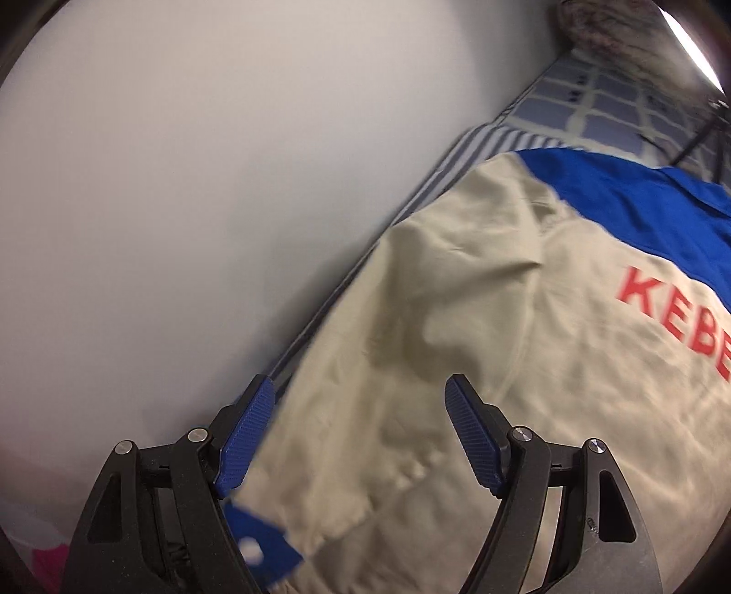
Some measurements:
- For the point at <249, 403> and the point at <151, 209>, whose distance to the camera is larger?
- The point at <151, 209>.
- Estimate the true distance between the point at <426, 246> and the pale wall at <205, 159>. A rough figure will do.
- 22 centimetres.
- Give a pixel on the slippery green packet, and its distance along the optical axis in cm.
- Can't see any slippery green packet.
